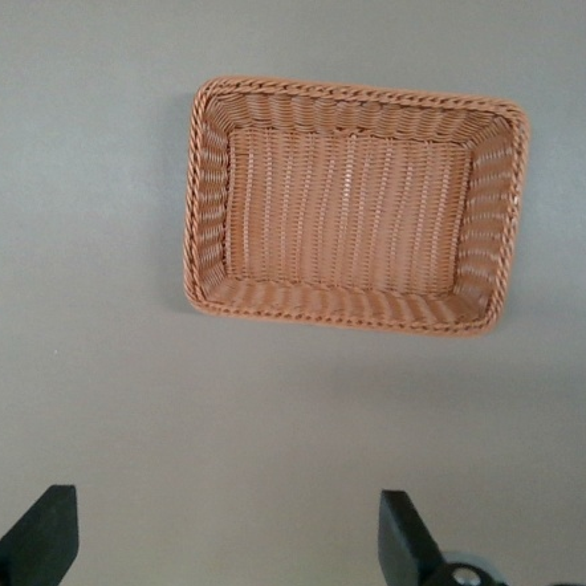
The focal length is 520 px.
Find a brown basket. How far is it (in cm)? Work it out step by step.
Pixel: (350, 94)
Edge pixels: (186, 191), (517, 222)
Span in pixels = sqrt((517 - 186)^2 + (222 - 191)^2) = 332 px
Physical span: about 34.5 cm
Distance = focal length * physical span / span in pixels = 520 * 34.5 / 332 = 54.0 cm
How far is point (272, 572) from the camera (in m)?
0.69
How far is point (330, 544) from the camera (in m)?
0.68
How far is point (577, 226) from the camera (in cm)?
59.4
